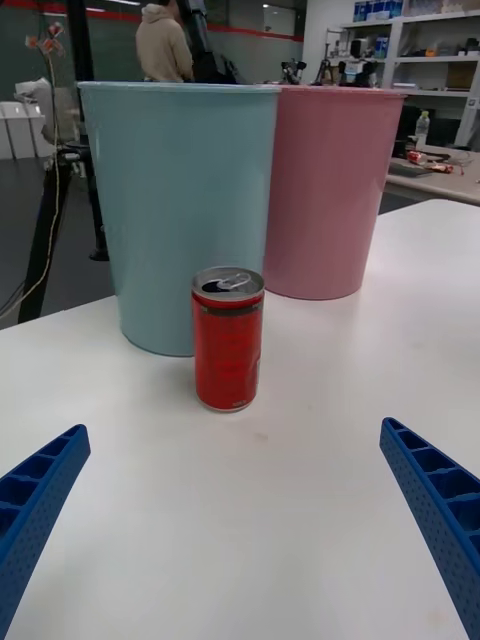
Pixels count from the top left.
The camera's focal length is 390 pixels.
Point to a can, then give the depth in inches. (Use n/a if it's out of view.)
(x=228, y=338), 10.8 inches

Give the depth of the blue bin at (x=178, y=210) relative to the camera. [inches]
(Use n/a if it's out of view.)
roughly 11.6 inches

